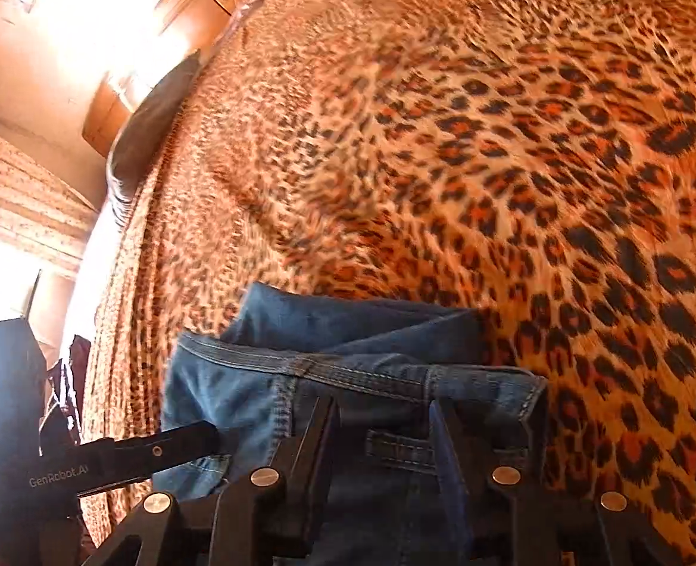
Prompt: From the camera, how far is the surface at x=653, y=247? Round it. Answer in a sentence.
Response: The depth at the surface at x=653, y=247 is 14 cm.

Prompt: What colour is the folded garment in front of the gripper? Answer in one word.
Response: Blue

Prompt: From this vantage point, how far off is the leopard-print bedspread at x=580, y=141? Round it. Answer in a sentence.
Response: The leopard-print bedspread at x=580, y=141 appears at a camera distance of 19 cm.

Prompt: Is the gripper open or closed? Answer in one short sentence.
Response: The gripper is open.

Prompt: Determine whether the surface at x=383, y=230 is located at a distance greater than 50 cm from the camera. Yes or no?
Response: no

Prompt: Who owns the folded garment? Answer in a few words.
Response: Can't tell from the photo.

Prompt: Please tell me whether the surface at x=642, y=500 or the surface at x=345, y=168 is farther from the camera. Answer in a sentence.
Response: In this photo, of the surface at x=642, y=500 and the surface at x=345, y=168, the more distant one is the surface at x=345, y=168.

